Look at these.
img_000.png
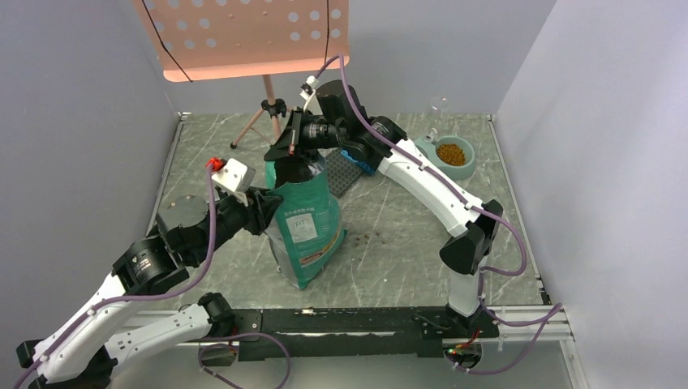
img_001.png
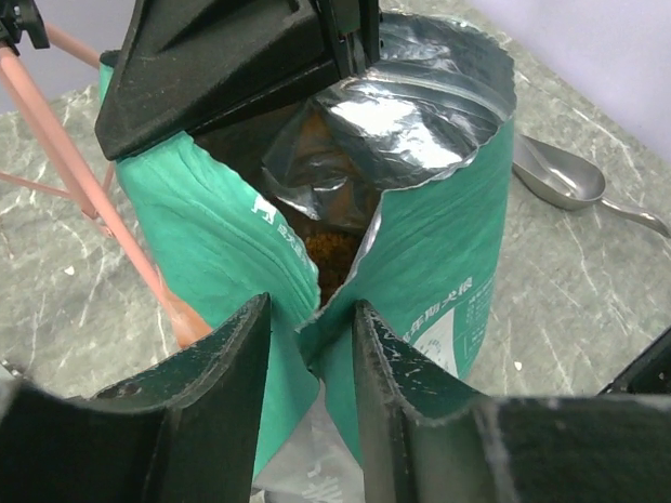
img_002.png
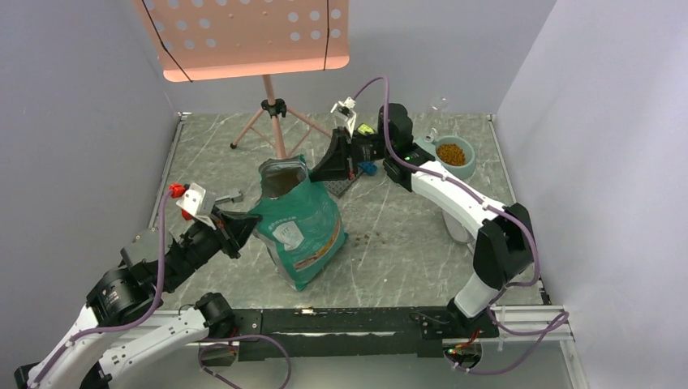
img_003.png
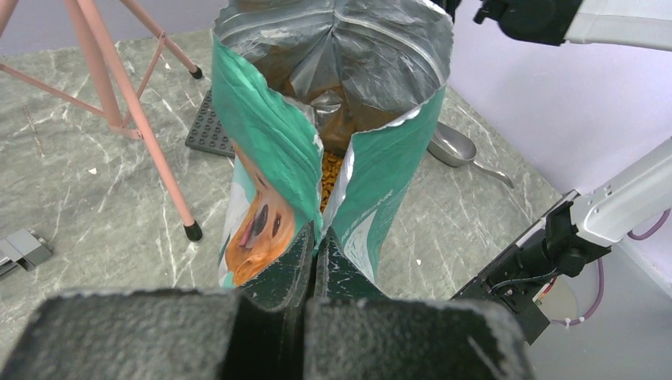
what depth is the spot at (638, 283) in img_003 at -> 662 mm
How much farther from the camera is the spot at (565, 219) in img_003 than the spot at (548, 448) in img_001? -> 475 mm
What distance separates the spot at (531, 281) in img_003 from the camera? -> 571 mm
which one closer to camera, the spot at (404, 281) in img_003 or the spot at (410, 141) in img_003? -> The spot at (410, 141) in img_003
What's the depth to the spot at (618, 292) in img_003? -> 634 mm
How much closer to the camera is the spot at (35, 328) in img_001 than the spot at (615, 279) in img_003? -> 178 mm
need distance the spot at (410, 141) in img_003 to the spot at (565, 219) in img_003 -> 475 mm
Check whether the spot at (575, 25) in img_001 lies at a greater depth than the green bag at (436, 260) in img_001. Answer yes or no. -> Yes
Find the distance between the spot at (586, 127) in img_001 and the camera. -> 717 mm
